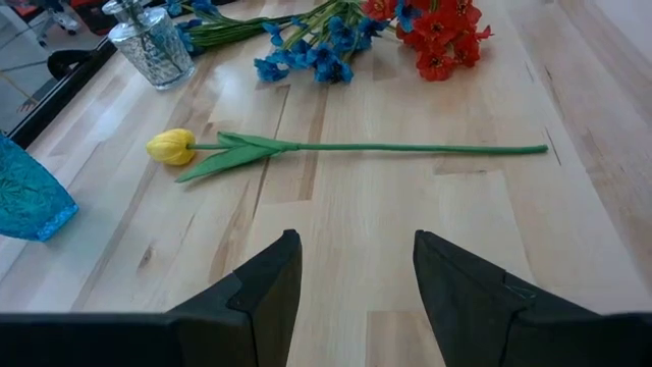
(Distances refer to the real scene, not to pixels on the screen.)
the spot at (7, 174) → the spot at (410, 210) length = 12.1 in.
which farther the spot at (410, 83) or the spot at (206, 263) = The spot at (410, 83).
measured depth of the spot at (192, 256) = 9.4 in.
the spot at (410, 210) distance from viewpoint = 8.5 in.
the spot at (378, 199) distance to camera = 9.0 in.
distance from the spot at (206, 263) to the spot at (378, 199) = 5.1 in.
